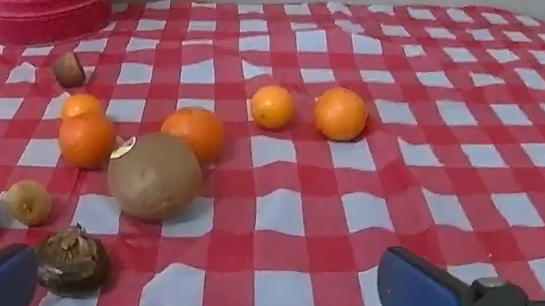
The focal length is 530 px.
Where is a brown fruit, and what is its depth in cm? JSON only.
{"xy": [153, 174], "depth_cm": 29.2}
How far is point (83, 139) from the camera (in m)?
0.338
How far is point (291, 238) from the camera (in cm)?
29.4
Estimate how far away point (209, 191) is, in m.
0.333
